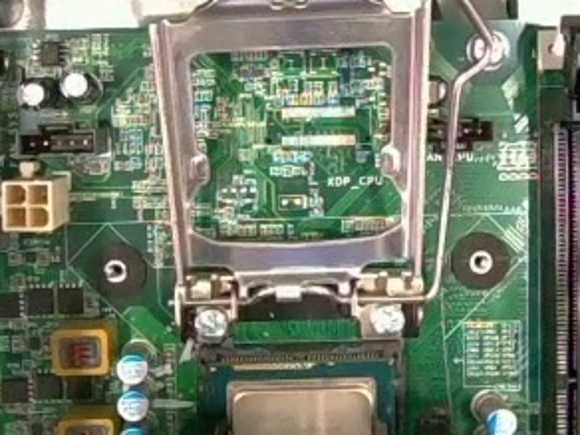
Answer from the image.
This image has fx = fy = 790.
Input: From the camera's point of view, is the surface at (x=179, y=233) more than 20 cm away? Yes or no?
Output: no
Input: Say the depth of the surface at (x=380, y=424).
Output: approx. 16.3 cm
Input: How far into the scene is the surface at (x=126, y=237), counting from the camera?
Output: approx. 16.4 cm
Input: Judging from the image, how far is the surface at (x=84, y=18) from the surface at (x=279, y=241)?
Output: approx. 6.3 cm
Input: Next, the distance between the surface at (x=179, y=233) and the surface at (x=48, y=86).
Output: approx. 3.9 cm
Input: Guess how far the surface at (x=314, y=428) is from the lens.
Output: approx. 16.1 cm
Input: How far is it from the surface at (x=380, y=424) over to the surface at (x=314, y=428)?
Output: approx. 1.4 cm
